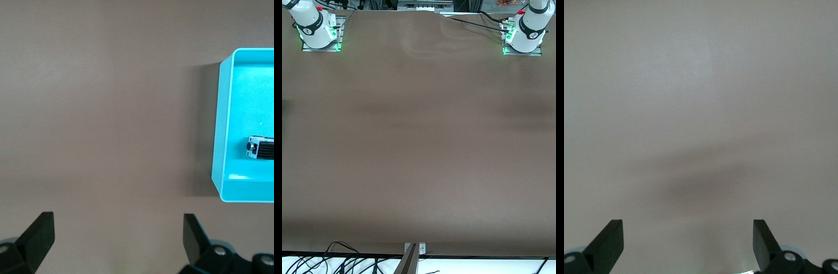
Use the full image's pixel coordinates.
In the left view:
Give me the depth of point <257, 214>.
(A) 193mm
(B) 110mm
(C) 337mm
(D) 589mm

D

Need to know the nearer one: point <170, 261> or point <157, 33>.
(A) point <170, 261>
(B) point <157, 33>

B

If I'm looking through this camera, how far away is the box @ <219, 125>?
(A) 238mm
(B) 519mm

B

depth from camera for point <35, 130>
(A) 276mm
(B) 1163mm
(C) 567mm

C

Depth of point <101, 68> from the viewer?
(A) 536mm
(B) 1560mm
(C) 914mm
(D) 314mm

A

Estimate depth: point <120, 13>.
(A) 513mm
(B) 826mm

A

What's the distance between the box @ <219, 125> and point <170, 261>?
(A) 701mm
(B) 231mm
(C) 1223mm
(D) 402mm

D

